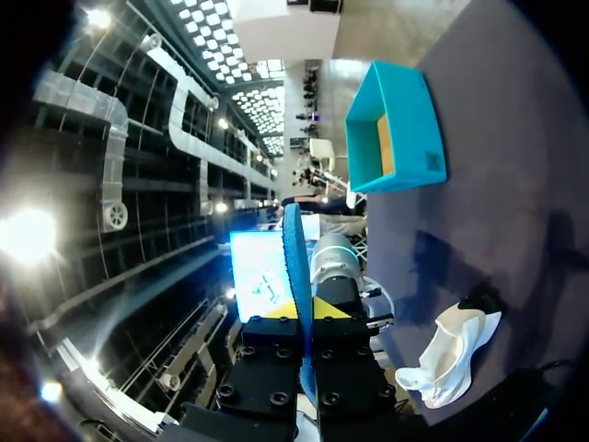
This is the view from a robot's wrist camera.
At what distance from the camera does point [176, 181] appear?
423.9 cm.
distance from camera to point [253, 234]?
182.8 cm.
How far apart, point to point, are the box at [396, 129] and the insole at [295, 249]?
35.9 cm.
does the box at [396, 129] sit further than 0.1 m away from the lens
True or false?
True.
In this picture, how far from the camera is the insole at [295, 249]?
9.0 cm.
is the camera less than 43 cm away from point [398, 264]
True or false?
False.
